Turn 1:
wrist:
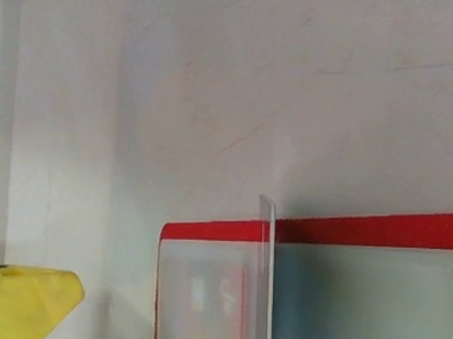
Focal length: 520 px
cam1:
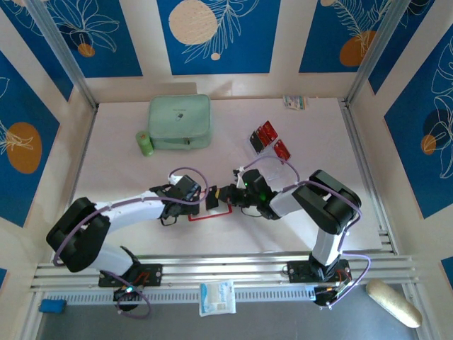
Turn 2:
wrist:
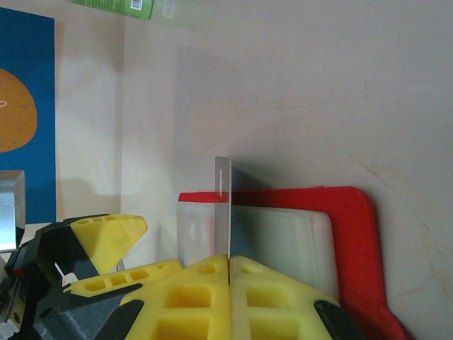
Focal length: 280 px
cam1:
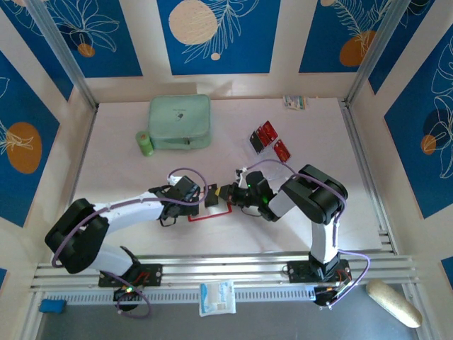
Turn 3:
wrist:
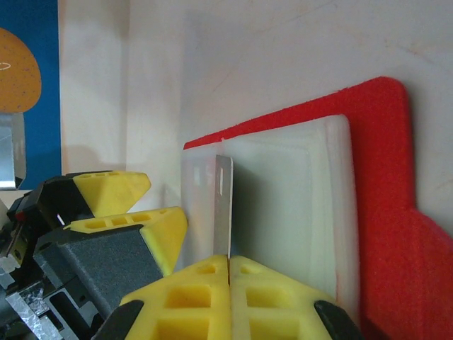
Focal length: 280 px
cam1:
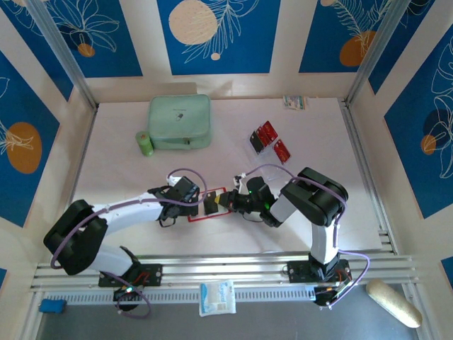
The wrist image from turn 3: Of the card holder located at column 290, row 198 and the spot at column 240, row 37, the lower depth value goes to the card holder located at column 290, row 198.
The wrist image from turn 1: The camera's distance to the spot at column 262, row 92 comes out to 15.4 centimeters.
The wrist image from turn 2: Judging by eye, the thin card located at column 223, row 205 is 12.3 centimeters from the camera.
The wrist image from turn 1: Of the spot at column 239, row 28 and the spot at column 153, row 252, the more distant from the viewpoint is the spot at column 153, row 252.
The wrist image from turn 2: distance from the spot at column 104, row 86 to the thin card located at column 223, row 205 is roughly 57.5 centimeters
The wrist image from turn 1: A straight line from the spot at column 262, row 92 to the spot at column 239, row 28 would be 2.8 centimeters long.
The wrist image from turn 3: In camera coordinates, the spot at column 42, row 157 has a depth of 55.8 centimeters.
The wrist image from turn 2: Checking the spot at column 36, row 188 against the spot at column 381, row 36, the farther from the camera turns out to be the spot at column 36, row 188.
